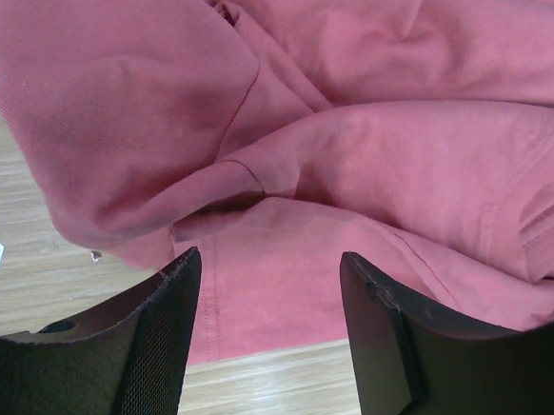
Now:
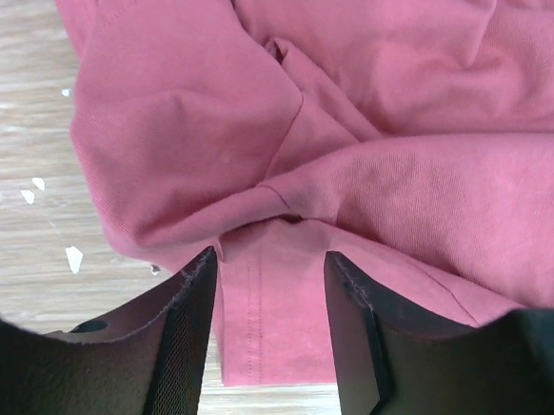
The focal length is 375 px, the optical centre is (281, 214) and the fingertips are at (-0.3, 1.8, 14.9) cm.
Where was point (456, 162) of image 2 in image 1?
[403, 127]
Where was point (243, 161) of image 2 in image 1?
[197, 133]
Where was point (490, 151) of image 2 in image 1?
[430, 117]
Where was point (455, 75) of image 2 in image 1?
[393, 46]
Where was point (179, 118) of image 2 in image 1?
[127, 87]
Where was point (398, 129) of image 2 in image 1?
[343, 99]
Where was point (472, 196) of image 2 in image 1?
[415, 158]
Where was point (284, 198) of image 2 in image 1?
[252, 172]
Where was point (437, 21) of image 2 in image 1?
out of view
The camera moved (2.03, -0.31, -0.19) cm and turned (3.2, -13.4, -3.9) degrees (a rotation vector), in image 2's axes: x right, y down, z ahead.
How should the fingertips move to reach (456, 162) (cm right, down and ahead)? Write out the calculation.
In image 1: (403, 127)
Lens distortion: small
Corrected for the turn = (403, 127) rotated by (-3.2, 13.4, 3.9) degrees = (514, 153)
Parallax in x = 514 - 456 = 58 px
Pixels from centre = 514 - 281 = 233 px
Depth = (focal length · move right - pixels from centre · move ahead) / parallax = (375 · 2.03 - 233 · (-0.19)) / 58 = (761.25 - (-44.27)) / 58 = 805.52 / 58 = 13.9 cm
Right of the camera = (x - centre x) · depth / focal length = (456 - 281) · 13.9 / 375 = 6.5 cm
Down from the camera = (y - centre y) · depth / focal length = (162 - 214) · 13.9 / 375 = -1.9 cm
From the fingertips = (right, down, depth) - fingertips = (6.5, -1.9, 13.9) - (-0.3, 1.8, 14.9) = (6.8, -3.7, -1.0) cm
If I closed now, would that point be between the fingertips? no
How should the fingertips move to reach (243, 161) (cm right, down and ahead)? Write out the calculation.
In image 1: (197, 133)
Lens distortion: small
Corrected for the turn = (197, 133) rotated by (-3.2, 13.4, 3.9) degrees = (291, 154)
Parallax in x = 291 - 243 = 48 px
Pixels from centre = 291 - 281 = 10 px
Depth = (focal length · move right - pixels from centre · move ahead) / parallax = (375 · 2.03 - 10 · (-0.19)) / 48 = (761.25 - (-1.9)) / 48 = 763.15 / 48 = 15.9 cm
Right of the camera = (x - centre x) · depth / focal length = (243 - 281) · 15.9 / 375 = -1.6 cm
Down from the camera = (y - centre y) · depth / focal length = (161 - 214) · 15.9 / 375 = -2.2 cm
From the fingertips = (right, down, depth) - fingertips = (-1.6, -2.2, 15.9) - (-0.3, 1.8, 14.9) = (-1.3, -4.0, 1.0) cm
If I closed now, would that point be between the fingertips? no
